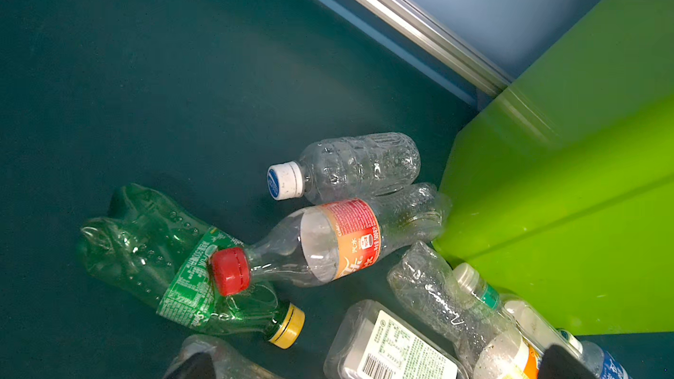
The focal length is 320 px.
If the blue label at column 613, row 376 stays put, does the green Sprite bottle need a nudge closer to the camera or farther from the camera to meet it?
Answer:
farther
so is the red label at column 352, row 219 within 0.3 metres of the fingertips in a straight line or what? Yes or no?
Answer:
yes
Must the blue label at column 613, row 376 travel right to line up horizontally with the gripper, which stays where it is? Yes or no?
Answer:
no
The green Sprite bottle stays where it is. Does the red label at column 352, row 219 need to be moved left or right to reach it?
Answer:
left
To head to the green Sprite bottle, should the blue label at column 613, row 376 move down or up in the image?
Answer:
up
